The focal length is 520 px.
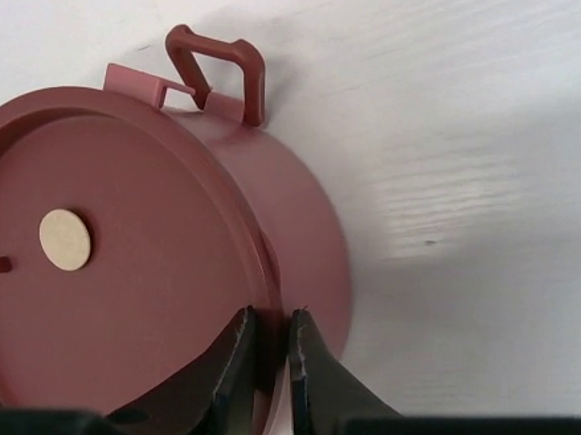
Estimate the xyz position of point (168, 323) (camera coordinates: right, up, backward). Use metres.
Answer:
(-0.038, -0.033, -0.159)

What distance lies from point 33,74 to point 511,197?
0.765ft

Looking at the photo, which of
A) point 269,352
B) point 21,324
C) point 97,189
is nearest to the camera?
point 269,352

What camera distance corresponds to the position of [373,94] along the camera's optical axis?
19.4cm

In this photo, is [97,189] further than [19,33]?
No

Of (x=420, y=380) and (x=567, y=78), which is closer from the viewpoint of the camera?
(x=567, y=78)

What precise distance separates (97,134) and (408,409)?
0.481 ft

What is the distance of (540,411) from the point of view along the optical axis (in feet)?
0.564

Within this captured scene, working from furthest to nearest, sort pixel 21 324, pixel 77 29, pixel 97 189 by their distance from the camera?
pixel 77 29
pixel 21 324
pixel 97 189

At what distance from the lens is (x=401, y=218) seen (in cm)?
19.1

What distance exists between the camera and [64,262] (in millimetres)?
170

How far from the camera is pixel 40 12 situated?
0.863 ft

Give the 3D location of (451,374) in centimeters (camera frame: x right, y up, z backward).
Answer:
(5.9, -5.8, -18.5)

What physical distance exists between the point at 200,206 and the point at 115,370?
0.066 meters

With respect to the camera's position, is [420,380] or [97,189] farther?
[420,380]

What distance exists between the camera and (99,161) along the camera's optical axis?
16.2cm

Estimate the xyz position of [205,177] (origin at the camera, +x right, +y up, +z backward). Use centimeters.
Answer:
(-2.3, 1.0, -14.2)

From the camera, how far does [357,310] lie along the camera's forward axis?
0.654 feet

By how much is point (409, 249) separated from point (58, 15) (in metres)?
0.201

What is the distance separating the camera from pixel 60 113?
16.2cm

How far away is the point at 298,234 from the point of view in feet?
0.533

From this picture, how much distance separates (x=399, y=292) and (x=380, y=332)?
0.017m
